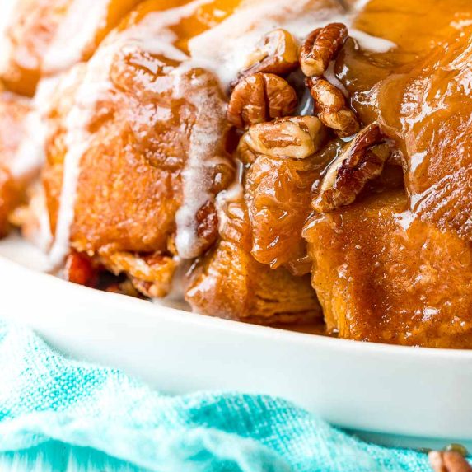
How far is the spot at <432, 152> from me, looking through this camera, in mm? A rough figure will do.
=> Approximately 313mm
So how far away from us is the spot at <429, 75> in this picture, in mm? A rough figure will do.
=> Approximately 319mm
What depth does the camera see the spot at <144, 140> at, in mm? A rough figure will do.
=> Approximately 331mm
Depth reading at the chopped pecan at <352, 169>, in mm? A rough figure will do.
=> Approximately 315mm
